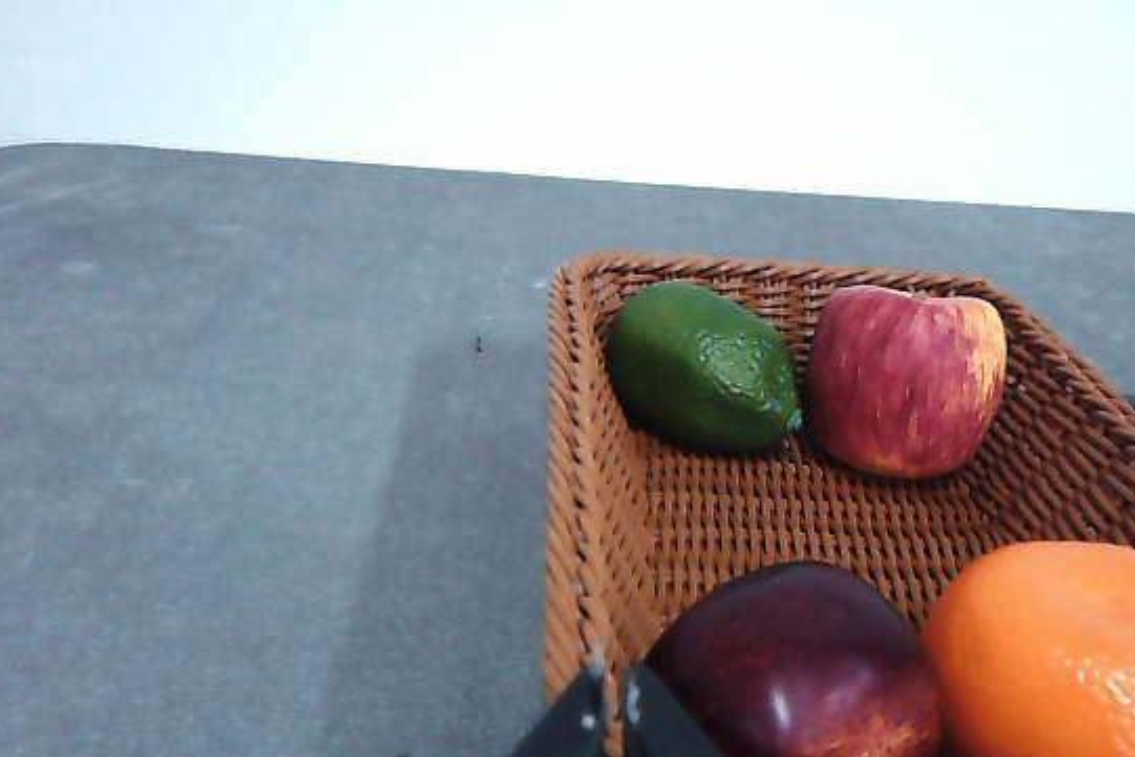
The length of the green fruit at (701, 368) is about 3.2 in.
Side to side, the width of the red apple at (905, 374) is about 2.7 in.
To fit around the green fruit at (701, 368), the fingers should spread 2.2 in.
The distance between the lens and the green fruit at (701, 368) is 13.6 in.
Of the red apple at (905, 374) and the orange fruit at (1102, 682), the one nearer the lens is the orange fruit.
